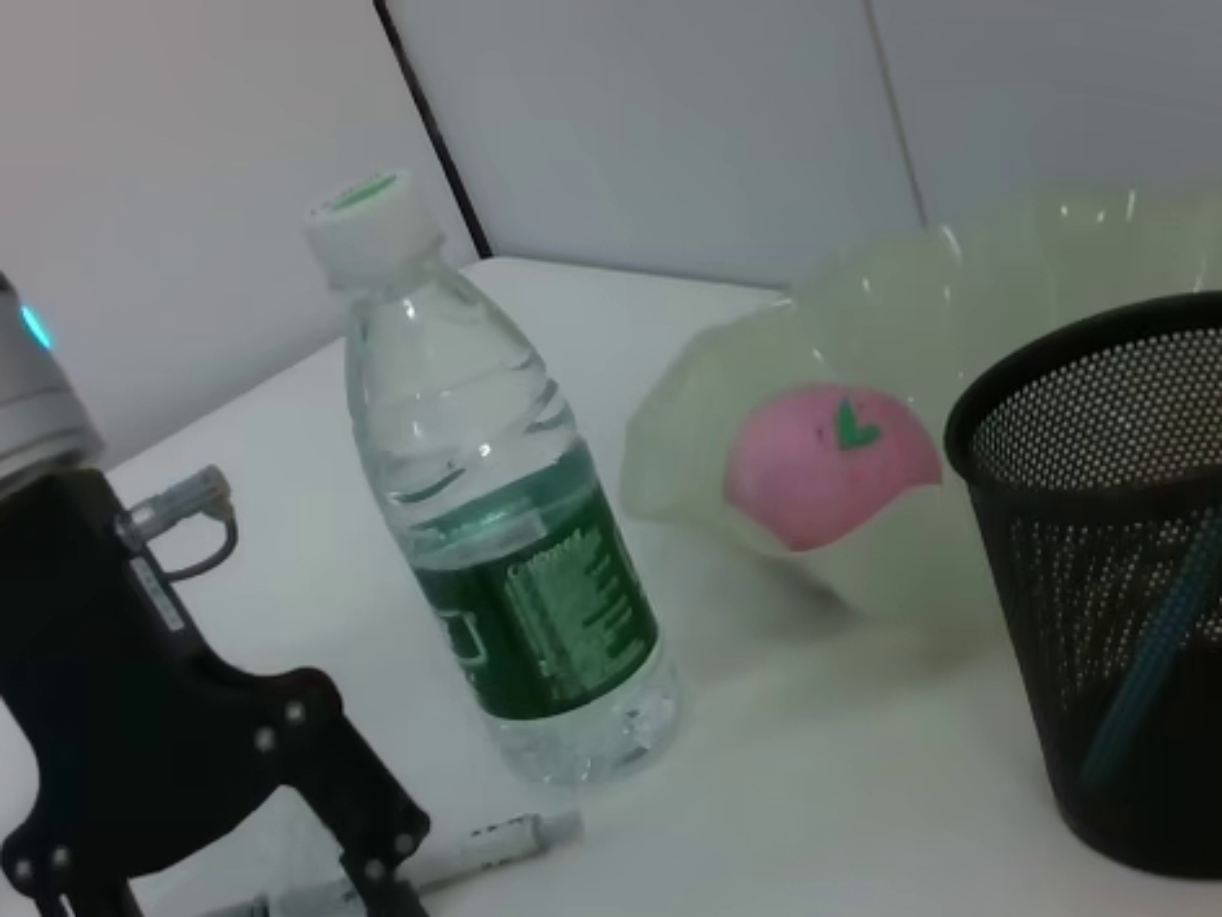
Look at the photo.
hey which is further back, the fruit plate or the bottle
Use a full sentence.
Of the fruit plate and the bottle, the one farther from the camera is the fruit plate.
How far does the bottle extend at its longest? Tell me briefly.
In real life, the bottle is about 17.9 centimetres long.
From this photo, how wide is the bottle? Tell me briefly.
Width-wise, the bottle comes in at 5.8 centimetres.
